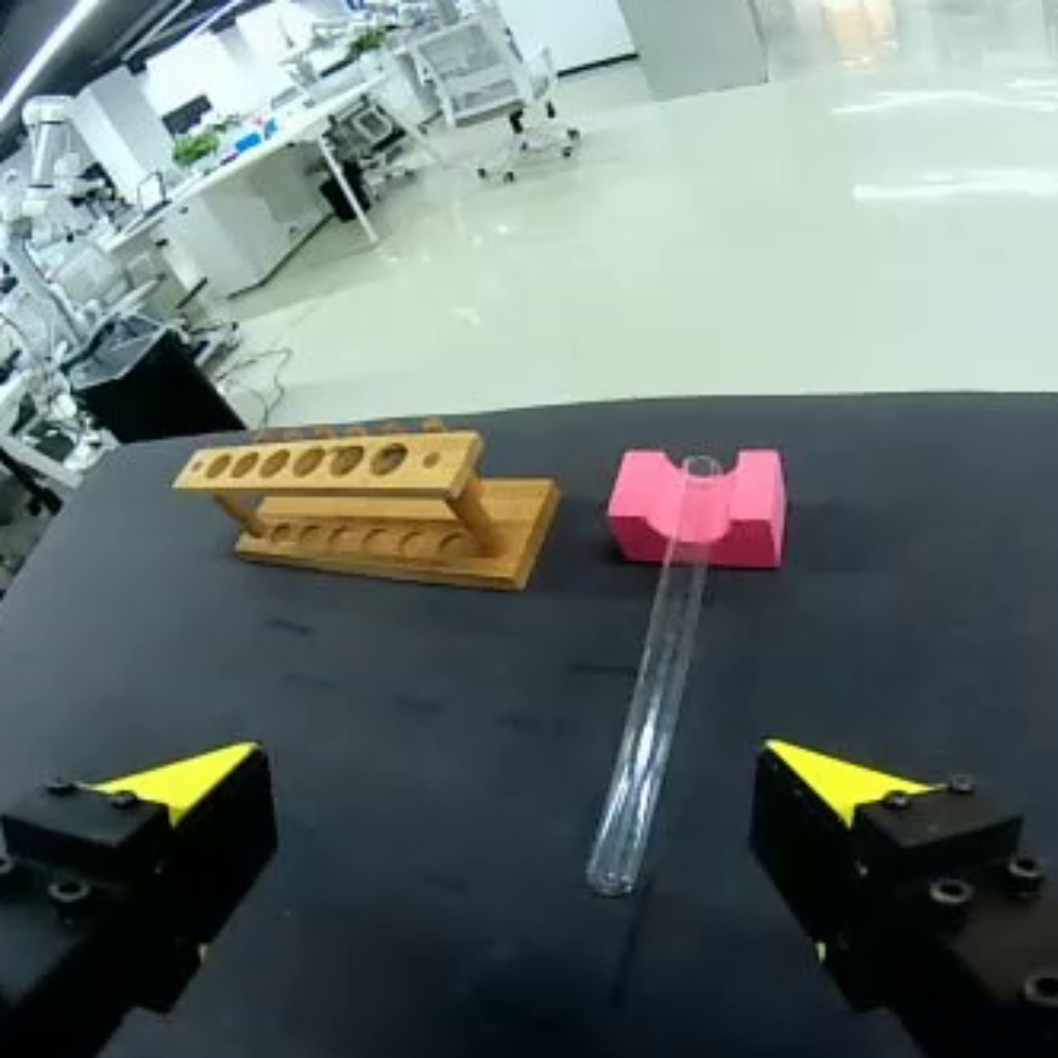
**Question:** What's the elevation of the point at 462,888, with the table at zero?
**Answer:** 0 mm

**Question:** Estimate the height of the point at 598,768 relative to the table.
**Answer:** 0 mm

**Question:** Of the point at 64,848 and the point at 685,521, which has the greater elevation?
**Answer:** the point at 64,848

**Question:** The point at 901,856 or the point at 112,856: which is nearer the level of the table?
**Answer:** the point at 901,856

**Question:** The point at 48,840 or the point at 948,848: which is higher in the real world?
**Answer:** the point at 48,840

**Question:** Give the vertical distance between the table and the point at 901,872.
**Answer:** 185 mm

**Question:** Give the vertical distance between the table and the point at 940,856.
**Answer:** 183 mm

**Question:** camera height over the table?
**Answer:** 271 mm

